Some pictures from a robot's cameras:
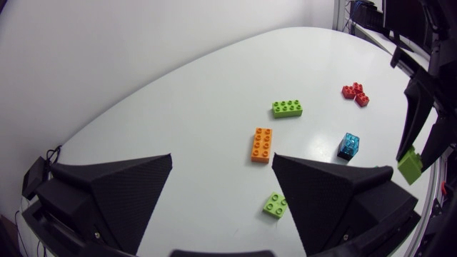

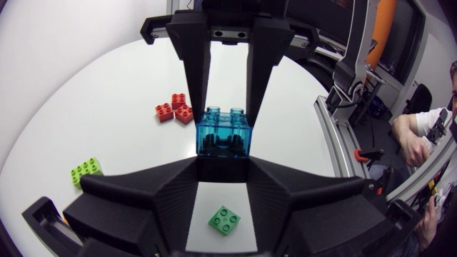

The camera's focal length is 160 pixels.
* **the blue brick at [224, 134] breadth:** 33 mm.
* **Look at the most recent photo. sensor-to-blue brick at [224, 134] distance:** 95 mm.
